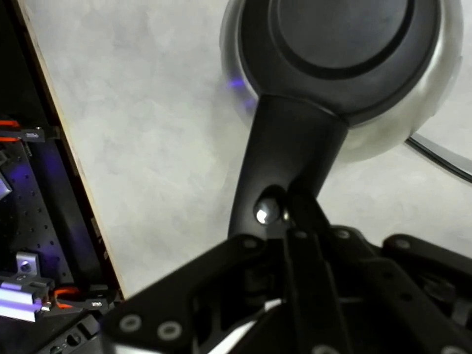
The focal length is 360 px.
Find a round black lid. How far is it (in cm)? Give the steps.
Pixel: (338, 53)
Opposite edges: (242, 62), (427, 62)
Apparent span = 427 - 242 = 185 px
True span ≈ 8.0 cm
Depth = focal length * true span / apparent span = 360 * 8.0 / 185 = 15.6 cm
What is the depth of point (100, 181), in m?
0.455
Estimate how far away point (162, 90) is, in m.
0.408
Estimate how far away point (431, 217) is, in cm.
37.6
